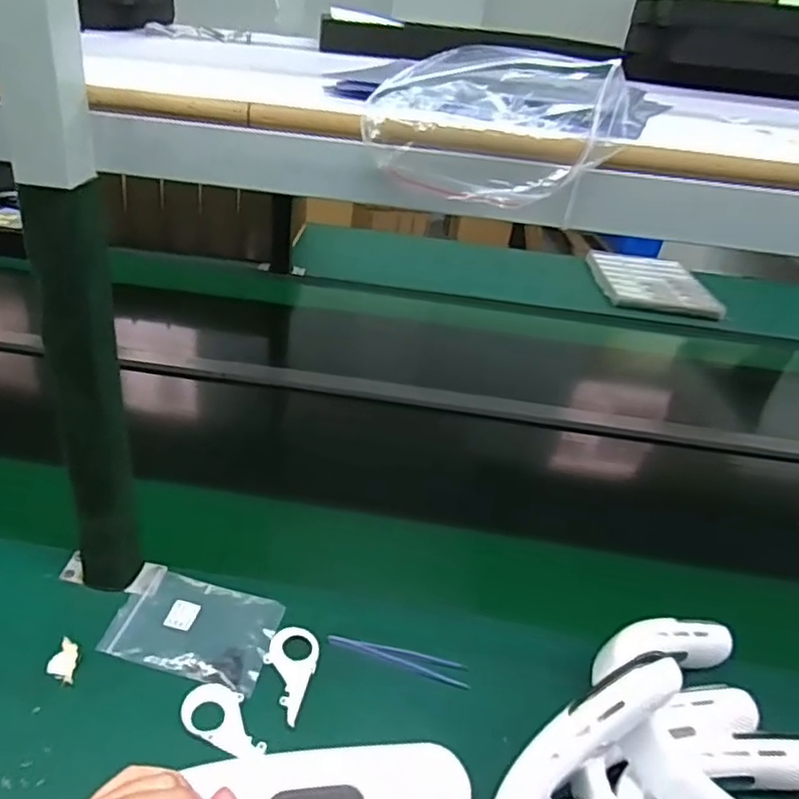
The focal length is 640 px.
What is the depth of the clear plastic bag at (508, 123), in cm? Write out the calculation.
Edge pixels: (362, 112), (621, 141)
Actual size ≈ 16.9 cm
Size in the image = √((621 − 362)² + (141 − 112)²) = 261 px
Depth = focal length × actual size ÷ size in the image = 640 × 16.9 ÷ 261 = 41.4 cm
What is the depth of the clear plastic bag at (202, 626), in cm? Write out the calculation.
Edge pixels: (120, 607), (267, 652)
Actual size ≈ 14.6 cm
Size in the image = √((267 − 120)² + (652 − 607)²) = 154 px
Depth = focal length × actual size ÷ size in the image = 640 × 14.6 ÷ 154 = 60.7 cm
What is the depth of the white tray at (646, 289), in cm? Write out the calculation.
Edge pixels: (599, 286), (724, 305)
Actual size ≈ 30.6 cm
Size in the image = √((724 − 599)² + (305 − 286)²) = 126 px
Depth = focal length × actual size ÷ size in the image = 640 × 30.6 ÷ 126 = 155.4 cm
